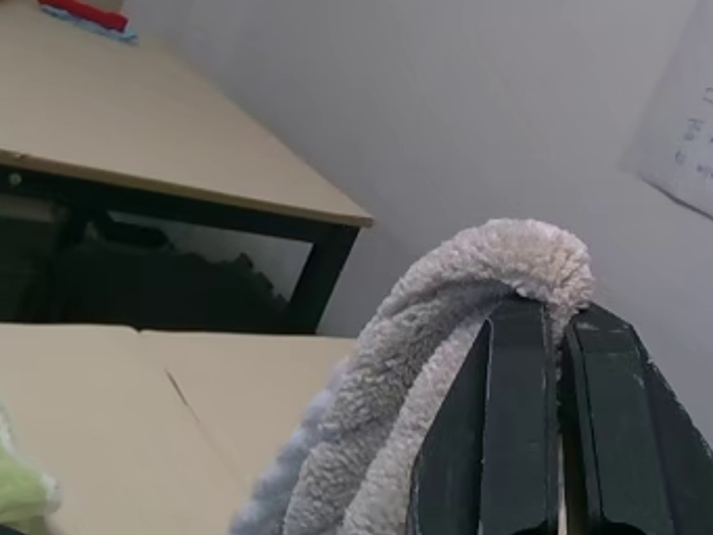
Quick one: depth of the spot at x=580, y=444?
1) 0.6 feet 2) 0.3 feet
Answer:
2)
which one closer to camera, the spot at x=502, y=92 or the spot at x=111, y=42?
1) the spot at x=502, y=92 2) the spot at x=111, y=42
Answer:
1)
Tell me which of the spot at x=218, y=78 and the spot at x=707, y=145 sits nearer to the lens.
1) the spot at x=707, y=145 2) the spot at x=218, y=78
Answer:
1)
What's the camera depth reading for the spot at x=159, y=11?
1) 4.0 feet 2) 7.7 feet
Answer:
2)
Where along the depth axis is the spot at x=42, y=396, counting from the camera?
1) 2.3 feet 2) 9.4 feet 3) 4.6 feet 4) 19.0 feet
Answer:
1)
